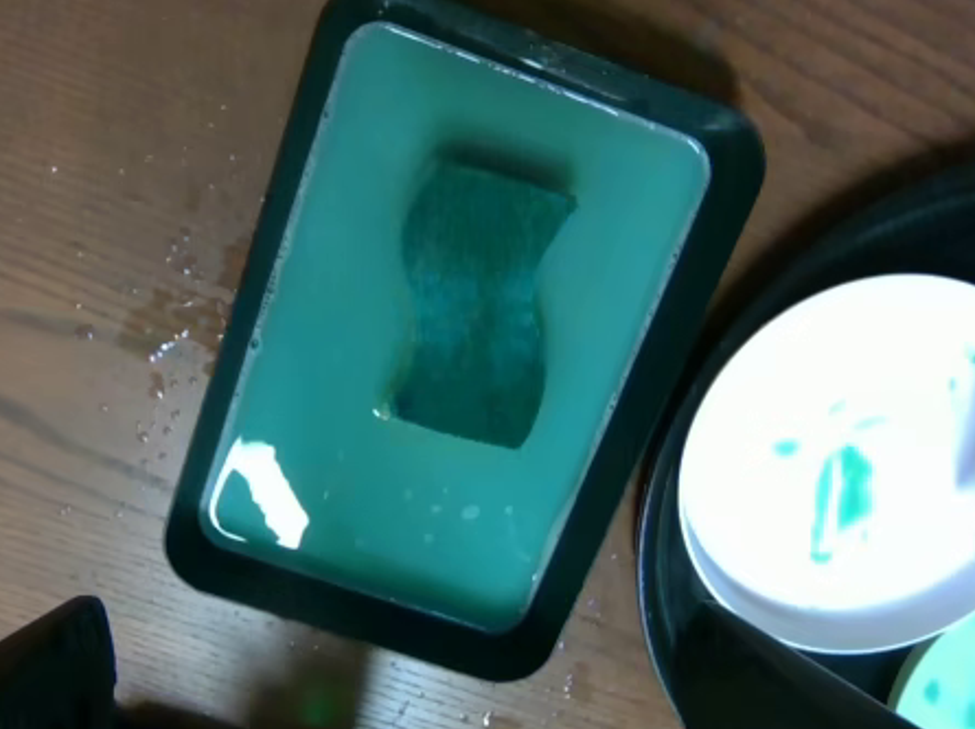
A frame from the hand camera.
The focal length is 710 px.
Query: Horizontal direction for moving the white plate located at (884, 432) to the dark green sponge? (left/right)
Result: left
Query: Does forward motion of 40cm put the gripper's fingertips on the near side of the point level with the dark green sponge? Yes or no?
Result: no
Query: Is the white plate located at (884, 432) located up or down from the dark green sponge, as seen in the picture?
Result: down
